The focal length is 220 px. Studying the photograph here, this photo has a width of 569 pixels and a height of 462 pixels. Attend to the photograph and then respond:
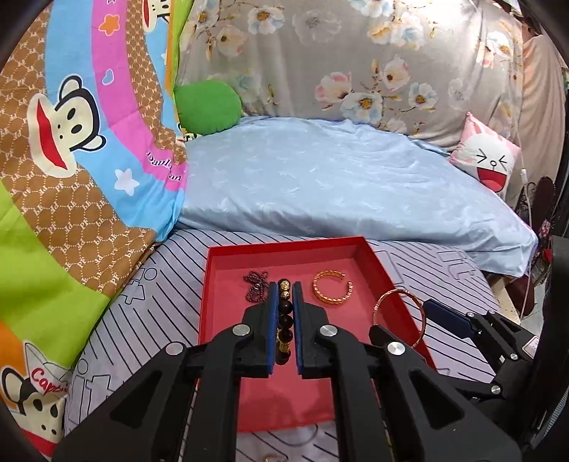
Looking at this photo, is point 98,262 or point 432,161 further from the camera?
point 432,161

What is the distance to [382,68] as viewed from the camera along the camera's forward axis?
0.74 meters

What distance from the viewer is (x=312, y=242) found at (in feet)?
1.05

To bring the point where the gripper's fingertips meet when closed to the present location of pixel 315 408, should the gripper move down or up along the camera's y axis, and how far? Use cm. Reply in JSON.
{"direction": "down", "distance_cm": 15.4}

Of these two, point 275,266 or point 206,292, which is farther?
point 275,266

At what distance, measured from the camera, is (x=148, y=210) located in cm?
35.5

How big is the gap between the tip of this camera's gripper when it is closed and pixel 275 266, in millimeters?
205

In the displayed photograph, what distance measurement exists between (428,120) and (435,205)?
765mm

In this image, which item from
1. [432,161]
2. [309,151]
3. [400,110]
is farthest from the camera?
[400,110]

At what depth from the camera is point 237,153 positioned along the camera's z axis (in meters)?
0.62

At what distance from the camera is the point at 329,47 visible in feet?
2.34

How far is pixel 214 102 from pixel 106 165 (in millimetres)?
677

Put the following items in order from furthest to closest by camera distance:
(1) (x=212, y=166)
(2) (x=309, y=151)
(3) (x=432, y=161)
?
1. (3) (x=432, y=161)
2. (2) (x=309, y=151)
3. (1) (x=212, y=166)

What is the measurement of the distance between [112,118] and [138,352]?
17.86 inches

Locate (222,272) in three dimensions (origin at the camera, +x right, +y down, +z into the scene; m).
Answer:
(-0.095, 0.063, 0.318)

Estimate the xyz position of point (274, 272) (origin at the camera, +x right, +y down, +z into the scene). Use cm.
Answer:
(-1.5, 6.2, 32.5)

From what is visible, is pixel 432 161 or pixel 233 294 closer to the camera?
pixel 233 294

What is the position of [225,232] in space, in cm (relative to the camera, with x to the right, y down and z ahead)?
(-10.8, 0.2, 39.6)

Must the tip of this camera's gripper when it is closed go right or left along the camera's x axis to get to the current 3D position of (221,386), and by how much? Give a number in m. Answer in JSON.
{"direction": "left", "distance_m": 0.018}

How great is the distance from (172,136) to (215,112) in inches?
14.49

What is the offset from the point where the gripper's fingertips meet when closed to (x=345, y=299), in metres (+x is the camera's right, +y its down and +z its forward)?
(0.085, 0.060, 0.156)

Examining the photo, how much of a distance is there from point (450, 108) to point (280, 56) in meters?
0.91

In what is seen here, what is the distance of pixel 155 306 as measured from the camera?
0.26 m

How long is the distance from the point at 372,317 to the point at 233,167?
0.47 meters

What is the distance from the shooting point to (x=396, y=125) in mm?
960

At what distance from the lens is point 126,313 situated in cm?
23.8

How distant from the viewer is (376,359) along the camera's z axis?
0.210 feet
